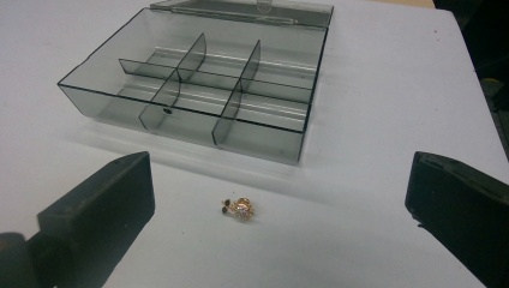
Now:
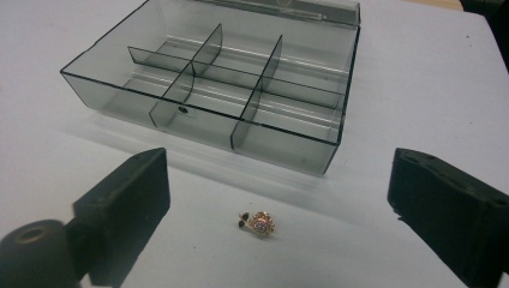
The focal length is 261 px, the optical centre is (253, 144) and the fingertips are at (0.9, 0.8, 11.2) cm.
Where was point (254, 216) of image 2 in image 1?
[235, 201]
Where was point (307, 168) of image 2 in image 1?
[285, 158]
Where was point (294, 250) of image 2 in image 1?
[273, 230]
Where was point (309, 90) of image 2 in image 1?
[285, 88]
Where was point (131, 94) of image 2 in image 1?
[122, 100]
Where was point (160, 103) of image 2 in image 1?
[148, 107]
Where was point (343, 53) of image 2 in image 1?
[315, 53]
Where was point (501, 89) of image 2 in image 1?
[465, 78]
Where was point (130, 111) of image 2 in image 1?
[122, 116]
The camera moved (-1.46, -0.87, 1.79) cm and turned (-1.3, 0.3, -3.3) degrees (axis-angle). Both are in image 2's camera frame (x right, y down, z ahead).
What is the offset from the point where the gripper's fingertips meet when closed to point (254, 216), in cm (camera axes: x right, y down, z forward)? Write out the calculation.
Same point in image 1: (235, 201)
Lens distortion: small
Corrected for the turn = (235, 201) rotated by (1.3, -0.3, 3.3) degrees = (231, 194)
Disparity in x = 231 − 254 = -23 px
Pixels from centre = 231 − 253 = -22 px
Depth = (focal length × move right − pixels from centre × move ahead) ÷ disparity = (261 × (-1.46) − (-22) × 1.79) ÷ (-23) = (-381.06 − (-39.38)) ÷ (-23) = -341.68 ÷ (-23) = 14.9 cm
Right of the camera = (x − centre x) × depth ÷ focal length = (254 − 253) × 14.9 ÷ 261 = 0.1 cm
Down from the camera = (y − centre y) × depth ÷ focal length = (216 − 144) × 14.9 ÷ 261 = 4.1 cm
Offset = (right, down, depth) − fingertips = (0.1, 4.1, 14.9) − (0.9, 0.8, 11.2) = (-0.8, 3.3, 3.7) cm
Between the fingers? no
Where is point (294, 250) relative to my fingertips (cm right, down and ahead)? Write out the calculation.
Same point in image 1: (273, 230)
Lens distortion: small
Corrected for the turn = (273, 230) rotated by (1.3, -0.3, 3.3) degrees = (267, 224)
Disparity in x = 267 − 294 = -27 px
Pixels from centre = 267 − 253 = 14 px
Depth = (focal length × move right − pixels from centre × move ahead) ÷ disparity = (261 × (-1.46) − 14 × 1.79) ÷ (-27) = (-381.06 − 25.06) ÷ (-27) = -406.12 ÷ (-27) = 15.0 cm
Right of the camera = (x − centre x) × depth ÷ focal length = (294 − 253) × 15.0 ÷ 261 = 2.4 cm
Down from the camera = (y − centre y) × depth ÷ focal length = (250 − 144) × 15.0 ÷ 261 = 6.1 cm
Offset = (right, down, depth) − fingertips = (2.4, 6.1, 15.0) − (0.9, 0.8, 11.2) = (1.5, 5.3, 3.8) cm
Between the fingers? no
